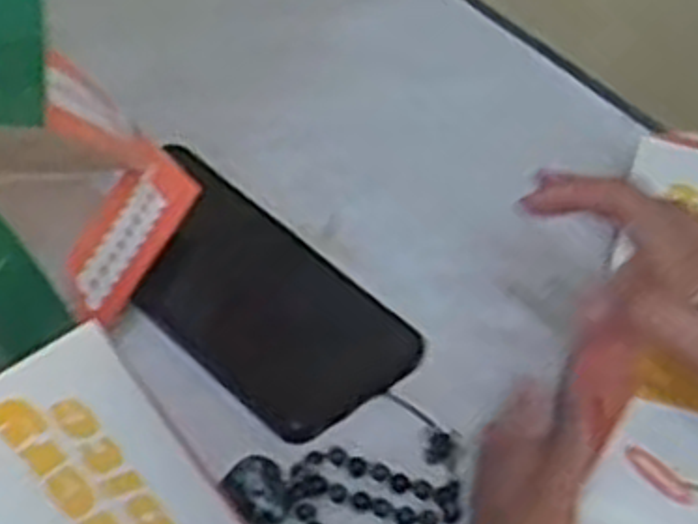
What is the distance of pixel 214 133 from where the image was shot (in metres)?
0.61

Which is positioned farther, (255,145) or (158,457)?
(255,145)

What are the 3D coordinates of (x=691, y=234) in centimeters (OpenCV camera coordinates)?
(12.4, -1.0, 47.2)

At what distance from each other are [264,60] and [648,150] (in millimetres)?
200

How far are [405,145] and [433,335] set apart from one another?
0.14 meters

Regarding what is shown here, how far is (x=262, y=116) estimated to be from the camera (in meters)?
0.63

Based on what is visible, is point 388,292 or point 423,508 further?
point 388,292

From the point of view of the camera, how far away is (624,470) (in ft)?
1.51

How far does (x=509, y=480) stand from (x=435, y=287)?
12.0cm

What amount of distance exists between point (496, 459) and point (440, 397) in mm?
41

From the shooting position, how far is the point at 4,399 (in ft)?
1.13

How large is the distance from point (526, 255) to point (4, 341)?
10.43 inches

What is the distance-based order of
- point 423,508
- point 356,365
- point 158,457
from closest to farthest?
point 158,457, point 423,508, point 356,365

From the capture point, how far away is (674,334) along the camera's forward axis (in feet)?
1.39

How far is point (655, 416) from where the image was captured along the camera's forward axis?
45.3 cm

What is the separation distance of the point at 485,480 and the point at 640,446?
57 millimetres

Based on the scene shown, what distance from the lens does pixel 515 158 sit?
2.095ft

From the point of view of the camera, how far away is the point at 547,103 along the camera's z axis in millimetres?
670

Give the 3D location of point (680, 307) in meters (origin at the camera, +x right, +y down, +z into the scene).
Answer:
(0.108, 0.015, 0.425)

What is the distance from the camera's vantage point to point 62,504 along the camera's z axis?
338mm

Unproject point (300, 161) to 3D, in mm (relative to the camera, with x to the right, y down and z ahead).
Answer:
(-24, -48, 611)

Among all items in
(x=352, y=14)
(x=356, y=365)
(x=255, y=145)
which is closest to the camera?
(x=356, y=365)

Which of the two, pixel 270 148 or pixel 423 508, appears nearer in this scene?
pixel 423 508
